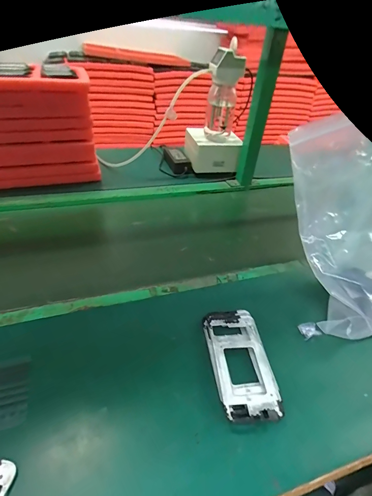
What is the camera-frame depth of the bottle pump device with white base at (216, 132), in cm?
89.1
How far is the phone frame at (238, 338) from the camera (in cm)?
42.0
